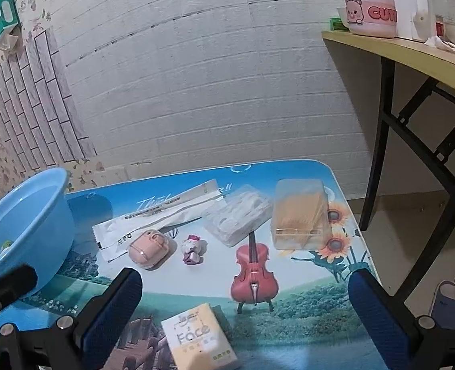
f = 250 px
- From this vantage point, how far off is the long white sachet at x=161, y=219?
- About 30.9 cm
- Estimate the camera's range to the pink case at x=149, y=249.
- About 25.7 cm
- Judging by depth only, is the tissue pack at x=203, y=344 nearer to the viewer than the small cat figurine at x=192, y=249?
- Yep
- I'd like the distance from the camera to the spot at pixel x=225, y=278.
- About 23.8 cm
